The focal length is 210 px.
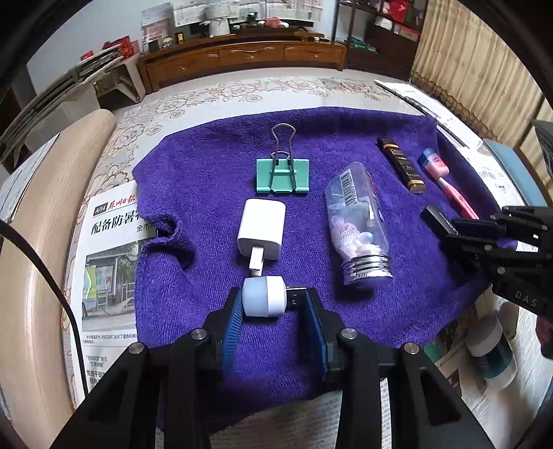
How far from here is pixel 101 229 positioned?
0.154 metres

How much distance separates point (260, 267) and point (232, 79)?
173.1 cm

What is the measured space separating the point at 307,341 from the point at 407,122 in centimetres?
27.0

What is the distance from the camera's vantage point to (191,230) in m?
0.146

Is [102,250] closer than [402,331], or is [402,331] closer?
[402,331]

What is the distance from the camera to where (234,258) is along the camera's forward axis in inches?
5.47

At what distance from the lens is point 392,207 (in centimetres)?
16.1

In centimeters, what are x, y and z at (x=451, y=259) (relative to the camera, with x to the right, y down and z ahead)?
(15.8, 1.7, 13.8)

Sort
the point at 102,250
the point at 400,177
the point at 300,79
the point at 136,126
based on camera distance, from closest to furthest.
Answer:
1. the point at 102,250
2. the point at 400,177
3. the point at 136,126
4. the point at 300,79

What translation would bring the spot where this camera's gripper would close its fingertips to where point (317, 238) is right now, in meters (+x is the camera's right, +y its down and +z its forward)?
(0.031, -0.036, 0.016)

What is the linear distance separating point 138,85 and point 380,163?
6.327ft

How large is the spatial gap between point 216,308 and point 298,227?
0.078m

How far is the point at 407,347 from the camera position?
6.4cm

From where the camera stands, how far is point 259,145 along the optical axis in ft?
0.600

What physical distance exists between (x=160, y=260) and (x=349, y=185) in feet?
0.402

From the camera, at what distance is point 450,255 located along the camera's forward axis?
140 millimetres

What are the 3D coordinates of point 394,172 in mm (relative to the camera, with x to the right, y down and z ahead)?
(123, -69, 183)

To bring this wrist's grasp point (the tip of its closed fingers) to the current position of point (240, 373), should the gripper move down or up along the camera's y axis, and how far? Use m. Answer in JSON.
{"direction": "down", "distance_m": 0.038}

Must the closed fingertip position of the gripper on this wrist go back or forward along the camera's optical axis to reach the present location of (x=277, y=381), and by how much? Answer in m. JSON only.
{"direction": "back", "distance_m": 0.038}

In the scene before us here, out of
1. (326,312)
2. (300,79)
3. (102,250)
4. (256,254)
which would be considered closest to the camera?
(326,312)

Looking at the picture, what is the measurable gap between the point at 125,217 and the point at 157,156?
0.210 feet

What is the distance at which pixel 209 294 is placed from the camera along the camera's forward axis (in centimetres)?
12.6

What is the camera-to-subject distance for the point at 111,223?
6.20 inches

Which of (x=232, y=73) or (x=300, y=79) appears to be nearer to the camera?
(x=300, y=79)

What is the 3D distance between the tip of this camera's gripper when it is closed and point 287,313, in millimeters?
15

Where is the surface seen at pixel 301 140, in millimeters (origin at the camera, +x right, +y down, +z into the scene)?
(28, -99, 193)

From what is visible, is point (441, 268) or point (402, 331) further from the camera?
point (441, 268)
